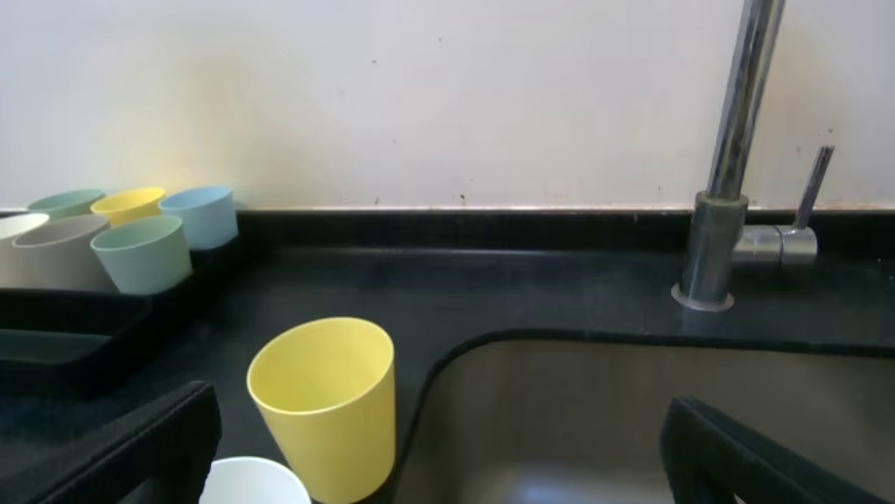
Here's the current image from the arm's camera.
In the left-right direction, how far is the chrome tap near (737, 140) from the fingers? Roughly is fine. Right by 21 centimetres
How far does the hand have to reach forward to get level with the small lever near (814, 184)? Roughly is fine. 25 centimetres
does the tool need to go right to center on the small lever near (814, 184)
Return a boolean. True
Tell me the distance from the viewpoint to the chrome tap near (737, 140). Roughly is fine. 34 centimetres
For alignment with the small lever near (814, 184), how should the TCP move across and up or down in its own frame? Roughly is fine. Right by 27 centimetres, down by 4 centimetres
